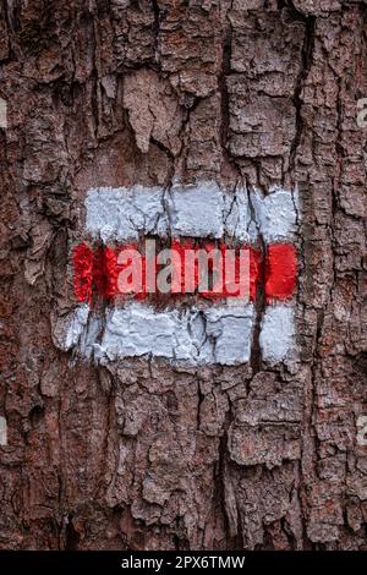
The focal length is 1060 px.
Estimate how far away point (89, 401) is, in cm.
56.1
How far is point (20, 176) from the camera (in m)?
0.555
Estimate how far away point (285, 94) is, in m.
0.547
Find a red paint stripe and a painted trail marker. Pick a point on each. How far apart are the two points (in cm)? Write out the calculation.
Red paint stripe: pixel (109, 272), depth: about 55.5 cm
Painted trail marker: pixel (202, 315), depth: about 55.5 cm
Offset in the image plane: about 5.4 cm
Depth offset = 55.5 - 55.5 = 0.0 cm
Distance = sqrt(offset in the image plane^2 + depth offset^2) = sqrt(5.4^2 + 0.0^2) = 5.4 cm
